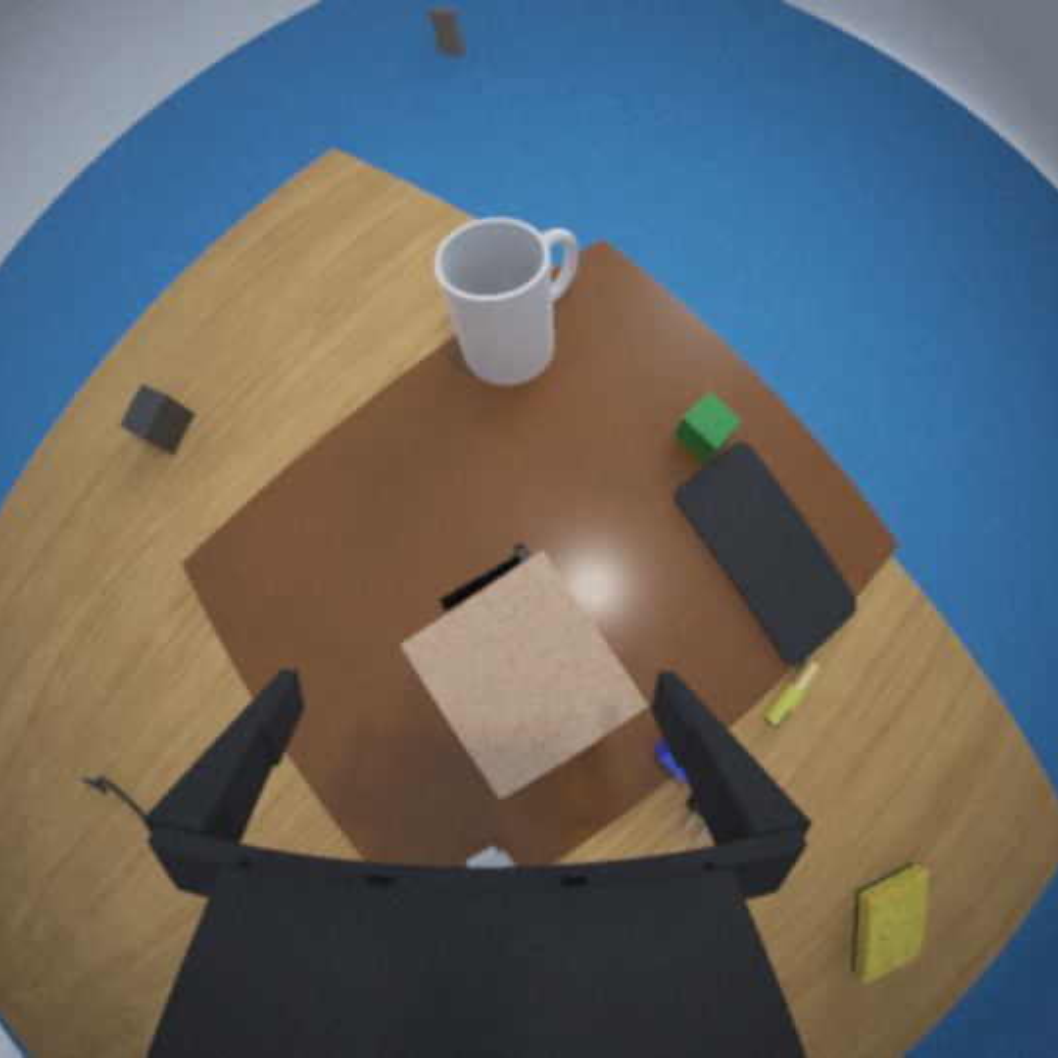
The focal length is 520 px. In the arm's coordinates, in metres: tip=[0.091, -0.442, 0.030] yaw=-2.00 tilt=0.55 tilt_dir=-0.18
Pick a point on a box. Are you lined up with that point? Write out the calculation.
Box: at (524, 676)
Where the gripper would land: (509, 673)
Gap right in the picture ≈ 0.007 m
Gap up in the picture ≈ -0.002 m
Picture right, in the arm's axes = (cos(yaw), sin(yaw)) = (cos(-2.00), sin(-2.00)) = (-0.416, -0.909)
Picture up, in the arm's axes = (-sin(yaw), cos(yaw)) = (0.909, -0.416)
Move = gap right * picture right + gap up * picture up = 0.007 * (-0.416, -0.909) + (-0.002) * (0.909, -0.416) = (-0.005, -0.006) m
New position = tip + move = (0.091, -0.442) + (-0.005, -0.006) = (0.086, -0.448) m
Length of the move = sqrt((-0.005)^2 + (-0.006)^2) = 0.008 m
Lined up (within 0.02 m)? 0.008 < 0.02, so yes
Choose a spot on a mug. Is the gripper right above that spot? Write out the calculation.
Mug: at (512, 320)
Where the gripper would land: (509, 673)
Gap right in the picture ≈ 0.004 m
Gap up in the picture ≈ 0.203 m
Picture right, in the arm's axes = (cos(yaw), sin(yaw)) = (cos(-2.00), sin(-2.00)) = (-0.416, -0.909)
Picture up, in the arm's axes = (-sin(yaw), cos(yaw)) = (0.909, -0.416)
Move = gap right * picture right + gap up * picture up = 0.004 * (-0.416, -0.909) + 0.203 * (0.909, -0.416) = (0.183, -0.088) m
New position = tip + move = (0.091, -0.442) + (0.183, -0.088) = (0.274, -0.530) m
Length of the move = sqrt(0.183^2 + (-0.088)^2) = 0.203 m
Lined up (within 0.02 m)? 0.203 >= 0.02, so no
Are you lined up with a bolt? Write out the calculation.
Bolt: at (484, 578)
Where the gripper would land: (509, 673)
Gap right in the picture ≈ -0.023 m
Gap up in the picture ≈ 0.057 m
Picture right, in the arm's axes = (cos(yaw), sin(yaw)) = (cos(-2.00), sin(-2.00)) = (-0.416, -0.909)
Picture up, in the arm's axes = (-sin(yaw), cos(yaw)) = (0.909, -0.416)
Move = gap right * picture right + gap up * picture up = -0.023 * (-0.416, -0.909) + 0.057 * (0.909, -0.416) = (0.061, -0.003) m
New position = tip + move = (0.091, -0.442) + (0.061, -0.003) = (0.152, -0.445) m
Length of the move = sqrt(0.061^2 + (-0.003)^2) = 0.061 m
Lined up (within 0.02 m)? 0.061 >= 0.02, so no
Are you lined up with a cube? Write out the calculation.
Cube: at (157, 420)
Where the gripper would land: (509, 673)
Gap right in the picture ≈ -0.302 m
Gap up in the picture ≈ 0.187 m
Picture right, in the arm's axes = (cos(yaw), sin(yaw)) = (cos(-2.00), sin(-2.00)) = (-0.416, -0.909)
Picture up, in the arm's axes = (-sin(yaw), cos(yaw)) = (0.909, -0.416)
Move = gap right * picture right + gap up * picture up = -0.302 * (-0.416, -0.909) + 0.187 * (0.909, -0.416) = (0.296, 0.197) m
New position = tip + move = (0.091, -0.442) + (0.296, 0.197) = (0.387, -0.245) m
Length of the move = sqrt(0.296^2 + 0.197^2) = 0.356 m
Lined up (within 0.02 m)? 0.356 >= 0.02, so no
